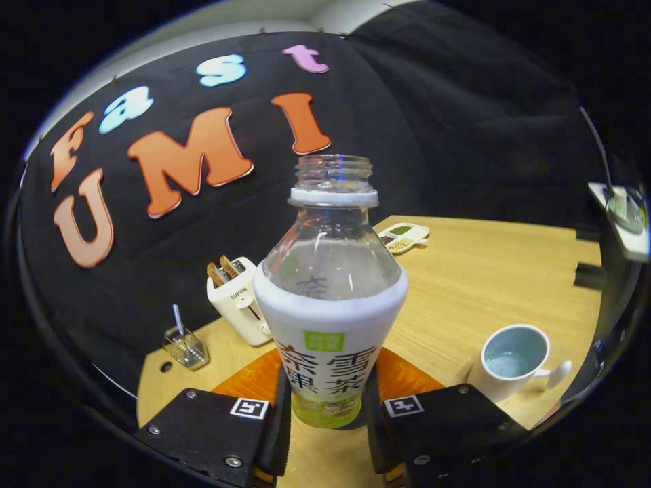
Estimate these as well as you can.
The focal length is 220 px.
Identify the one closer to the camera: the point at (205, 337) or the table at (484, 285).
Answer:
the table at (484, 285)
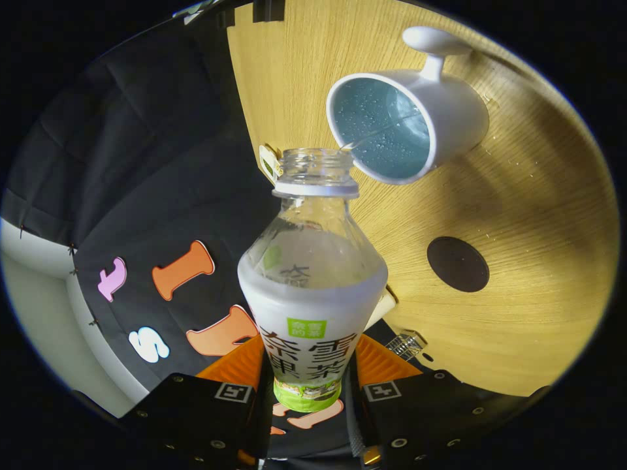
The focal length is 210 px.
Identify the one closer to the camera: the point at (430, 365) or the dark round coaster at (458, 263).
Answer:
the dark round coaster at (458, 263)
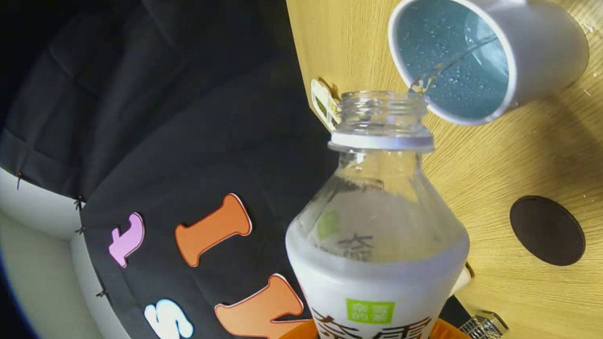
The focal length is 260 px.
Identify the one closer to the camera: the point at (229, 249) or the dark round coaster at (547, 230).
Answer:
the dark round coaster at (547, 230)
